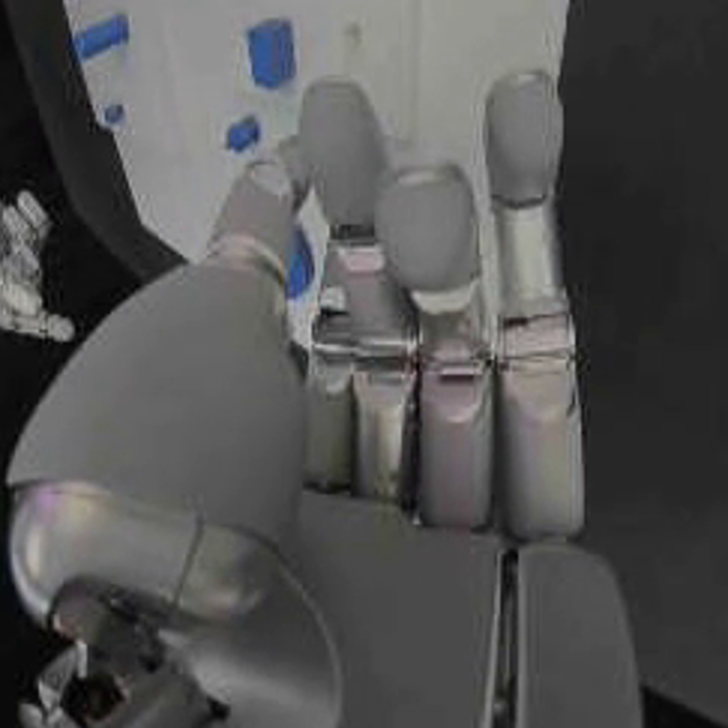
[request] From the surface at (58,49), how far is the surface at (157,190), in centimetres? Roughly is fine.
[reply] 22 centimetres
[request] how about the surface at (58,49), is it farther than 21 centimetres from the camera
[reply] yes
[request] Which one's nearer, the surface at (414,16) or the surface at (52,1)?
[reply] the surface at (414,16)
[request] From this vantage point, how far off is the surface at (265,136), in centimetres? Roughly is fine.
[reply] 21 centimetres
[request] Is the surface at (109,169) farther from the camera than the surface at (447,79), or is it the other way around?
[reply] the surface at (109,169)
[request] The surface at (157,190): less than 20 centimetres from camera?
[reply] no
